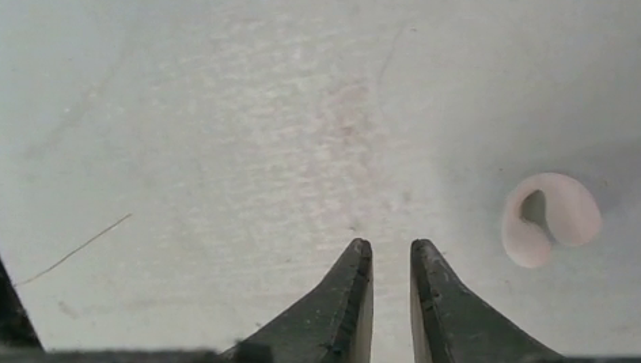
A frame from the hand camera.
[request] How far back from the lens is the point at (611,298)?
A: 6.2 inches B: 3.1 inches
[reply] A
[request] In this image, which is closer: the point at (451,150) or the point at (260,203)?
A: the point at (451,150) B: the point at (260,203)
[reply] A
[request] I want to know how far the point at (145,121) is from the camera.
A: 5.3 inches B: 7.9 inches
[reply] B
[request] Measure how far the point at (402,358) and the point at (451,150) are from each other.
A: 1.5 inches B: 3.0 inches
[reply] B
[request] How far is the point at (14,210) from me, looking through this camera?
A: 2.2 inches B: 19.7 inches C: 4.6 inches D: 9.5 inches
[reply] D
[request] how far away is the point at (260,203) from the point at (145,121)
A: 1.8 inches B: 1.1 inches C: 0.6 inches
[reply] A
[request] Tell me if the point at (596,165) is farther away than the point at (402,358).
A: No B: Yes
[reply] A
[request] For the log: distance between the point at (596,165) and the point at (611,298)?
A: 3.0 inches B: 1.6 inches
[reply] B
